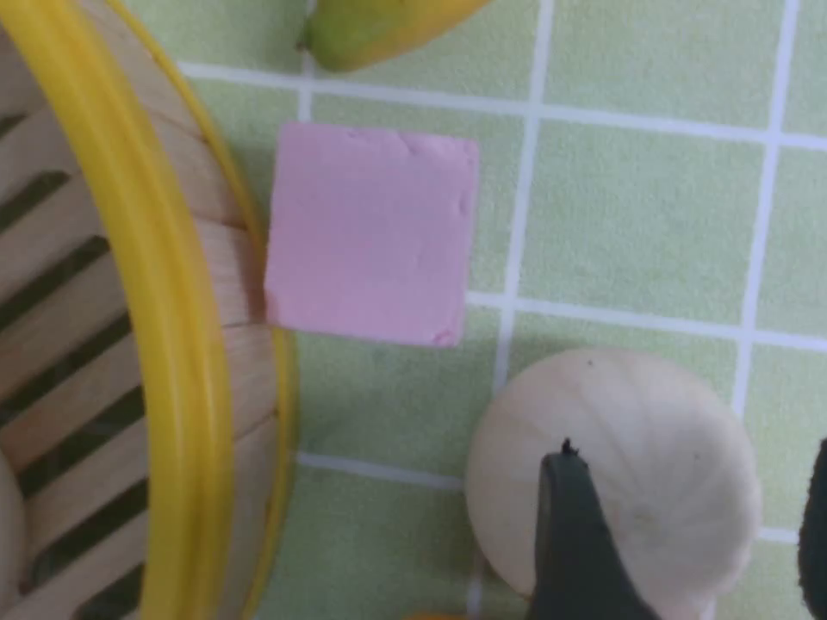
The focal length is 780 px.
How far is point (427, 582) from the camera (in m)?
0.177
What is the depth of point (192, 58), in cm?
17.7
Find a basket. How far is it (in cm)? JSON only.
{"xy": [45, 246], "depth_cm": 15.7}
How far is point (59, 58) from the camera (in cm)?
11.5
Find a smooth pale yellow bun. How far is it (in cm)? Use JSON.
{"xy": [611, 399], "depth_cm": 14.5}
